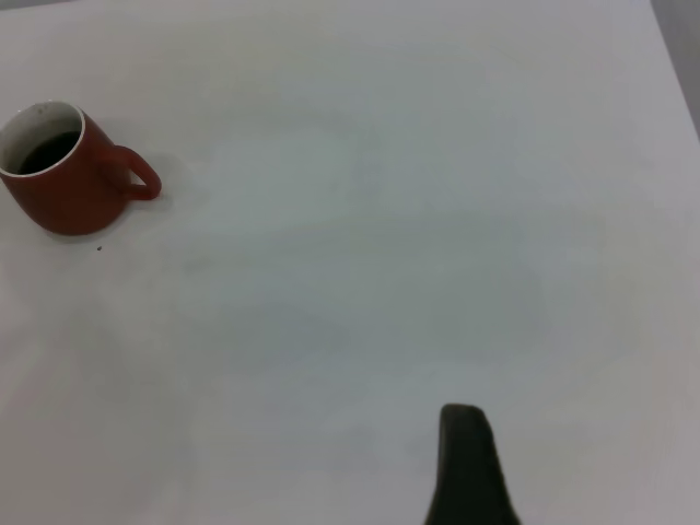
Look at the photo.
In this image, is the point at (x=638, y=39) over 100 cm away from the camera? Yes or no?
No.
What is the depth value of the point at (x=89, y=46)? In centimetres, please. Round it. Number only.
72
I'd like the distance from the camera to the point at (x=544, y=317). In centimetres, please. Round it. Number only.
51
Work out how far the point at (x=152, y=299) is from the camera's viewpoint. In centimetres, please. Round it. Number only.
56
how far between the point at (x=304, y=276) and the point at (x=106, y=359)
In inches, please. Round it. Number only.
7
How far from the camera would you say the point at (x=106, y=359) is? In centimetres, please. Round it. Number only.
54
